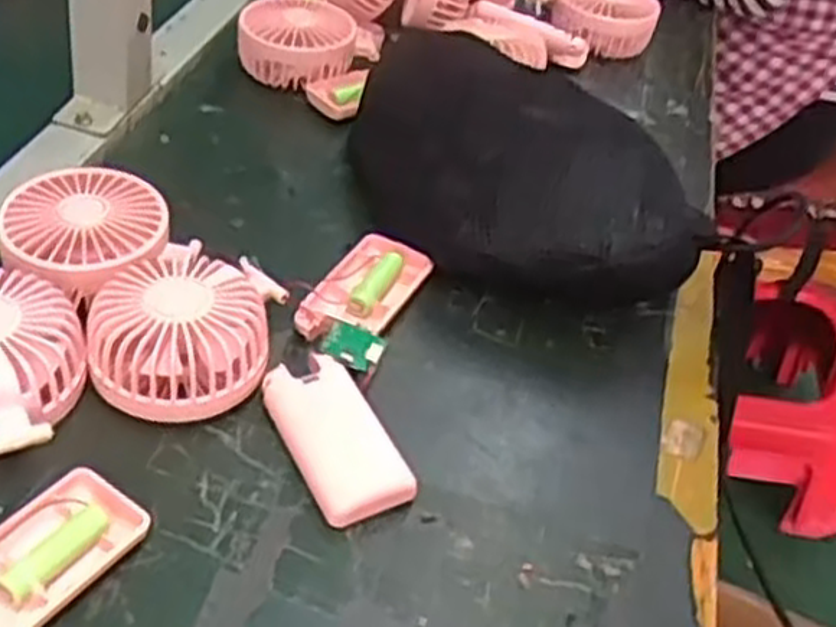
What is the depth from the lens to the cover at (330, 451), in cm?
47.6
